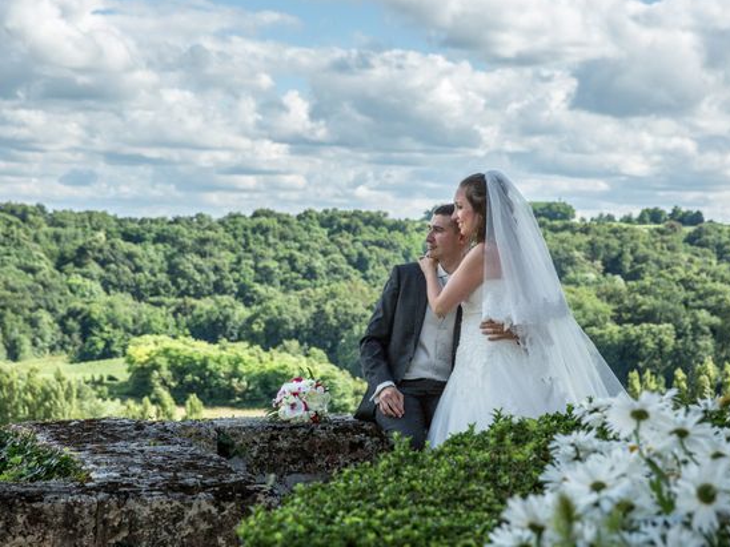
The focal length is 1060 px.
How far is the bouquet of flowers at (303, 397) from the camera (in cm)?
435.5
